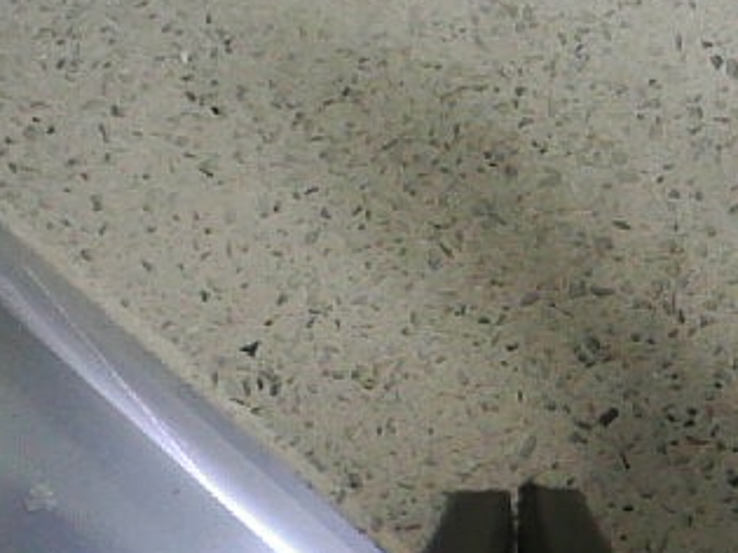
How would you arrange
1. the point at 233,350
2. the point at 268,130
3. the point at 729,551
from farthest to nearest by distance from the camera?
the point at 268,130 > the point at 233,350 > the point at 729,551

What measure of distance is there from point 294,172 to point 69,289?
0.047 metres

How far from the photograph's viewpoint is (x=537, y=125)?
0.228 meters

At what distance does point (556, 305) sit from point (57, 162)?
100 mm

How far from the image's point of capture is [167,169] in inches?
9.06

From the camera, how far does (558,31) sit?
0.781 feet

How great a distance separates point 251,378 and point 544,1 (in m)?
0.101

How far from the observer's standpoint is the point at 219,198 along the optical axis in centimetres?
22.6

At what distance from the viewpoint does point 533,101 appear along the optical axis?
9.10 inches

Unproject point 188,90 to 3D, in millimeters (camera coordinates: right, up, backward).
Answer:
(-36, 37, -238)

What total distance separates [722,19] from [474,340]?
9.0 centimetres

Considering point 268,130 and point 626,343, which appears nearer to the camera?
point 626,343

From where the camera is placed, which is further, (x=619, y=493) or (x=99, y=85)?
(x=99, y=85)

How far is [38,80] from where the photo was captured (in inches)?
9.50

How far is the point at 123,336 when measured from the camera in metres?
0.219

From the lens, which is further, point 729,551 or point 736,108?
point 736,108

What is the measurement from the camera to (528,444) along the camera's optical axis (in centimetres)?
20.0

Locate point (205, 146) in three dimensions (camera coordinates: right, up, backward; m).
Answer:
(-0.032, 0.025, -0.232)

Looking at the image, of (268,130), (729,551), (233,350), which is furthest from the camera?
(268,130)

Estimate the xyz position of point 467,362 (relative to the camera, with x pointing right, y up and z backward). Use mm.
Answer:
(18, -15, -207)

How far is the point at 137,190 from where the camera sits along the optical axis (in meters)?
0.229

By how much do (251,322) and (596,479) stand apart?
2.69 inches

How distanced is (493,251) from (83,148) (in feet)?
0.270
